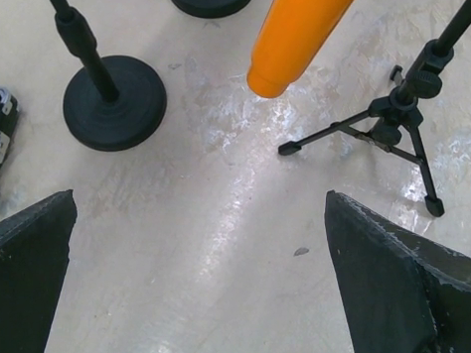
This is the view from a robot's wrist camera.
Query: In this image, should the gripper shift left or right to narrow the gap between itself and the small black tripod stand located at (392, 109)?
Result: right
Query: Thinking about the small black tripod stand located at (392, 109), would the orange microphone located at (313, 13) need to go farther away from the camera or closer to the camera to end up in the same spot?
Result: farther
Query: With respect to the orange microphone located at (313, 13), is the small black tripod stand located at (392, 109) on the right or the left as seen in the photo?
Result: right
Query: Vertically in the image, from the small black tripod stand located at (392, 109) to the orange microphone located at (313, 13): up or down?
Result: up
